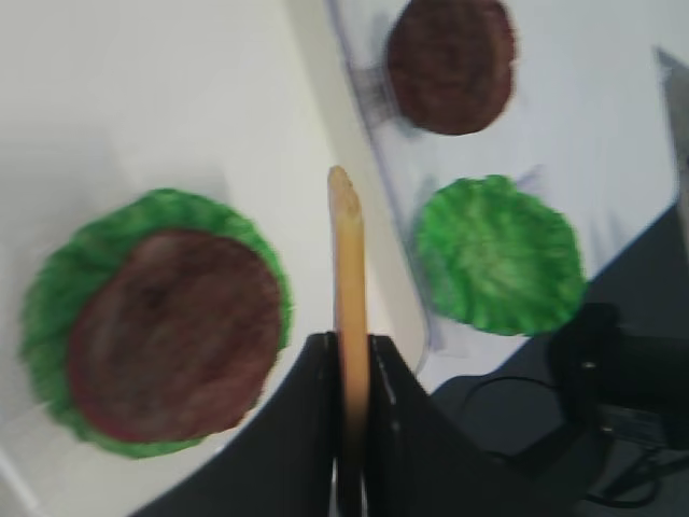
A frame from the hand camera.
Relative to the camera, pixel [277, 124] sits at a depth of 306 millimeters.
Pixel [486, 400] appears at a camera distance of 454 millimeters.
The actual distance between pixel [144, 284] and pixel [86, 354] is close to 34 millimeters.
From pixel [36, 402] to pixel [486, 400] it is 345 millimeters.
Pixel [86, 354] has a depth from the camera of 208 millimeters.
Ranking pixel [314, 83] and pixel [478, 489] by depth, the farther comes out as pixel [314, 83].
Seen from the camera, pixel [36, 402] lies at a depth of 232 millimeters.
